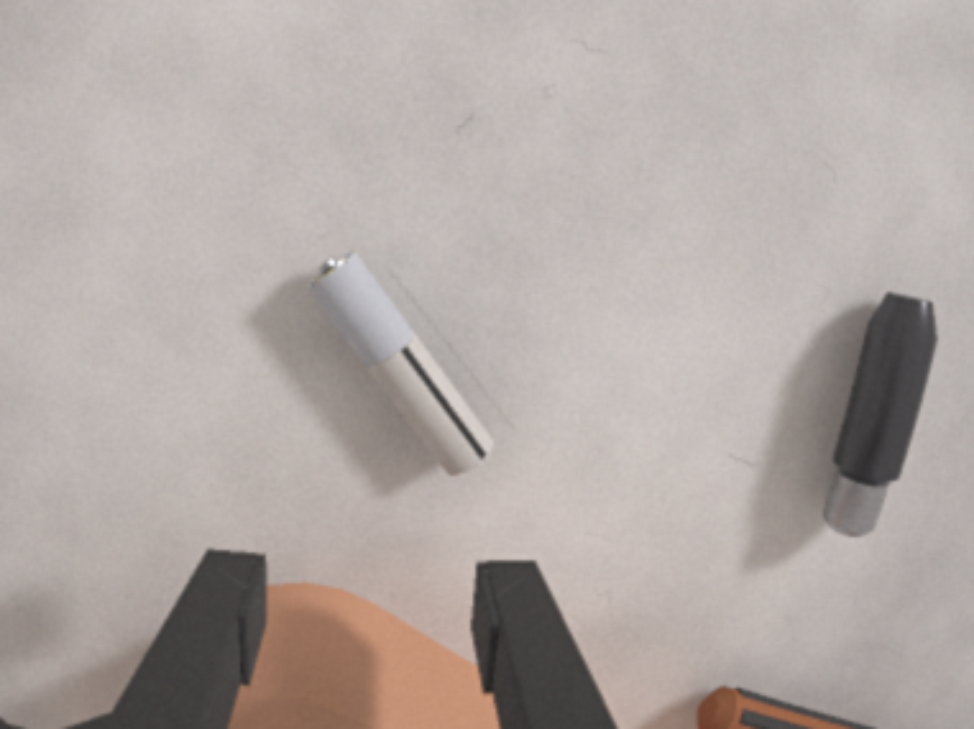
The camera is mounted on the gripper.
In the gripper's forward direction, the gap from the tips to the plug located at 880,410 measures 0.016m.
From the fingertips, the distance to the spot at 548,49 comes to 0.099m.
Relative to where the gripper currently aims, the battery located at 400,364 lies 0.005m right and 0.033m up.
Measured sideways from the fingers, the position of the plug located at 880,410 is 0.099m right.
